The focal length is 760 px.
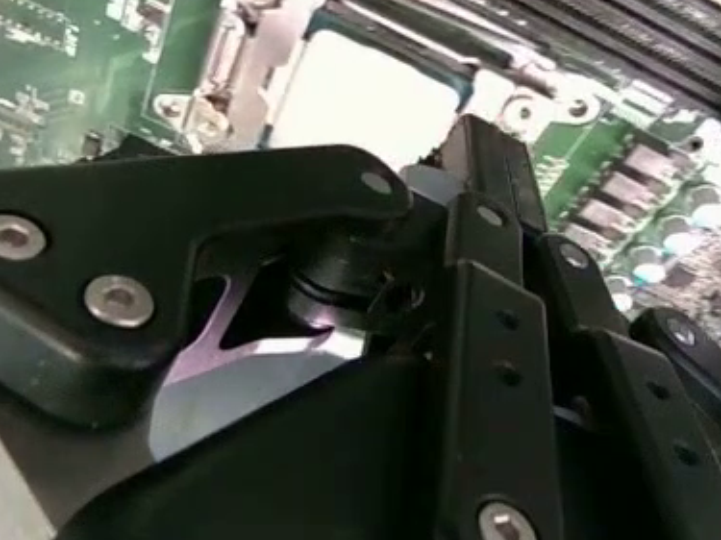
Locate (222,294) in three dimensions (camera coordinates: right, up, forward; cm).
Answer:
(-1.8, -0.3, 10.2)

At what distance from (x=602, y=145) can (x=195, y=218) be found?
13.3 cm

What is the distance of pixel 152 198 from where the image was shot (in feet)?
0.30

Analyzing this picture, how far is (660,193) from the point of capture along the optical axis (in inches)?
7.86

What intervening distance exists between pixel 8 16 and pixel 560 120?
0.15m

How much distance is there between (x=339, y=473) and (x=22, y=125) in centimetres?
19.4

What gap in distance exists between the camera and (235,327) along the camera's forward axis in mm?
110

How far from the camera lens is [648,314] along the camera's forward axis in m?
0.12

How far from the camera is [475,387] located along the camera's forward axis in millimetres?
80

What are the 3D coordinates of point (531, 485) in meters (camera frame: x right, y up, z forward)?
(0.016, -0.020, 0.071)

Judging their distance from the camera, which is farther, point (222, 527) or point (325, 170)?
point (325, 170)

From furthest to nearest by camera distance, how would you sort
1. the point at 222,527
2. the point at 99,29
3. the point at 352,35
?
the point at 99,29, the point at 352,35, the point at 222,527

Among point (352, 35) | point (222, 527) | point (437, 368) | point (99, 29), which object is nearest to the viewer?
point (222, 527)

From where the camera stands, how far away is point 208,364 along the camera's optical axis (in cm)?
10.4

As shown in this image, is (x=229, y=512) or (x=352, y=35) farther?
(x=352, y=35)

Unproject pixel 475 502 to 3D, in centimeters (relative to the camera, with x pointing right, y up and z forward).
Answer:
(1.0, -2.0, 6.7)

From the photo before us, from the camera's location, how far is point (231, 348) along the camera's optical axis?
10.7 centimetres

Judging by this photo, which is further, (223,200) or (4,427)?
(223,200)

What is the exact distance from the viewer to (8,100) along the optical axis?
0.734 feet

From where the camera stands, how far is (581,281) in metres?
0.12

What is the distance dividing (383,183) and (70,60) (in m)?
0.13

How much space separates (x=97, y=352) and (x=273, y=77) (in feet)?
0.43

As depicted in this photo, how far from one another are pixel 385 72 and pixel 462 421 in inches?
4.87
